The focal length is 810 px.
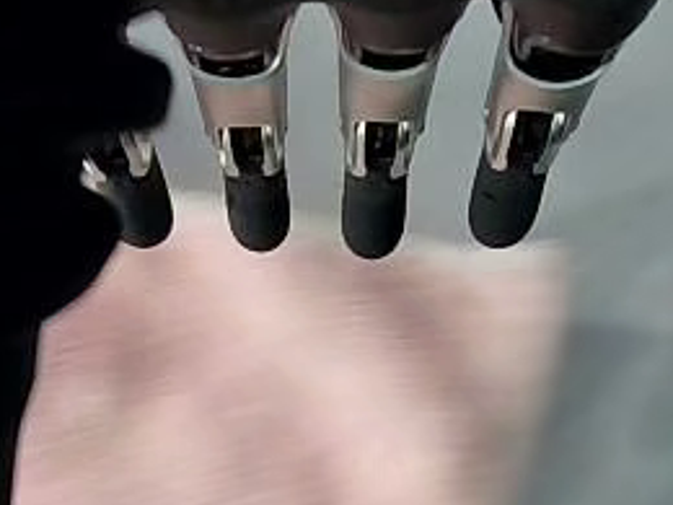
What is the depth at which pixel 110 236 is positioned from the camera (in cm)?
7.4

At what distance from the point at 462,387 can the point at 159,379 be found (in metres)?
0.134

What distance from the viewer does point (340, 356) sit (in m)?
0.335

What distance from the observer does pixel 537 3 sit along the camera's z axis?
0.102 m

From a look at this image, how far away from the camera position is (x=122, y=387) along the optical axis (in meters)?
0.303

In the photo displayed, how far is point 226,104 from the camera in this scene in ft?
0.478

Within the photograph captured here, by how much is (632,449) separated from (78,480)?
0.259 m

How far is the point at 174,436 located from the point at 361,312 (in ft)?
0.304

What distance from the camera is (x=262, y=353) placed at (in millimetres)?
324

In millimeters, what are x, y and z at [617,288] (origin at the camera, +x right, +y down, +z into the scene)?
(122, 17, 366)

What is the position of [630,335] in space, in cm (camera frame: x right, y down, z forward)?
(13.2, 3.8, 37.3)

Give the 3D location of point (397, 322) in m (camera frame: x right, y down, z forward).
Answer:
(0.025, 0.029, 0.347)

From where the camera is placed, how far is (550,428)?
37.8cm

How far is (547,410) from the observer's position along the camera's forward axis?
1.232ft

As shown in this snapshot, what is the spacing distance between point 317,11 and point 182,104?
58 mm

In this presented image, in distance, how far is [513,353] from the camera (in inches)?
14.38

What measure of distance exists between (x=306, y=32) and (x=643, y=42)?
129mm
